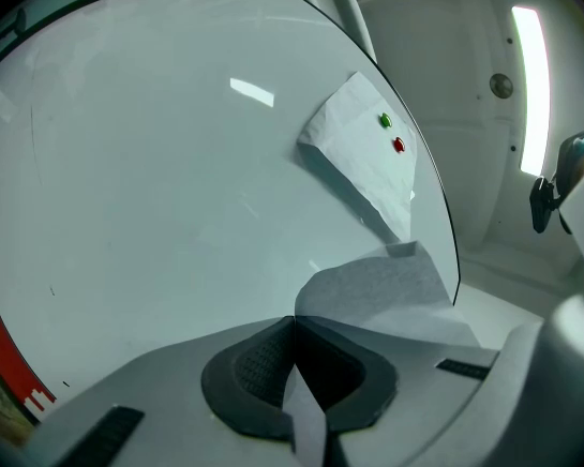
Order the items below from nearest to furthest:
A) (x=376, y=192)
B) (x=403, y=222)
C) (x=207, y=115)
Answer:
1. (x=207, y=115)
2. (x=376, y=192)
3. (x=403, y=222)

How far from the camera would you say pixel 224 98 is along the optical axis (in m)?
0.12

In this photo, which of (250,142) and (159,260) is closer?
(159,260)

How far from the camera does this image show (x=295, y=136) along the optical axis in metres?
0.14

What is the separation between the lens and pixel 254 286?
115 mm

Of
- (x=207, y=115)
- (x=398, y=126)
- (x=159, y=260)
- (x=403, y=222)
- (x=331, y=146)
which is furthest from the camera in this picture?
(x=398, y=126)

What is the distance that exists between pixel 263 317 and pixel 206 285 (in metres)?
0.05

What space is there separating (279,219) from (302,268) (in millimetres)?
46

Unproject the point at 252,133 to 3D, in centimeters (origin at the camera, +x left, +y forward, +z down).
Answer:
(3.4, 12.5, -8.7)

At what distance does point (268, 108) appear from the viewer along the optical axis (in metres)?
0.13

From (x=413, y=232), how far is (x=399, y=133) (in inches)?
8.03

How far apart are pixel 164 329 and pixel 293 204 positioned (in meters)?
0.14

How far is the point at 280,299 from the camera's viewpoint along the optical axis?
0.12 meters

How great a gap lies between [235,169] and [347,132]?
0.480ft

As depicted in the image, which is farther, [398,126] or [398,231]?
[398,126]

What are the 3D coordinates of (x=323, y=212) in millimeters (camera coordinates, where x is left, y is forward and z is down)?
(-29, 151, -20)

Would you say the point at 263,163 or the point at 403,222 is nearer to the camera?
the point at 263,163

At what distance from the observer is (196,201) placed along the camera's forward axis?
0.334ft

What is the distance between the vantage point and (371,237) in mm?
181

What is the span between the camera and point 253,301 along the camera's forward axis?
0.11 meters

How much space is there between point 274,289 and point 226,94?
17.8 centimetres

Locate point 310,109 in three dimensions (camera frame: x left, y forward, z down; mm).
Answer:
(-21, 158, -142)

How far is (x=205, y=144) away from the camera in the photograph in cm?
10.6
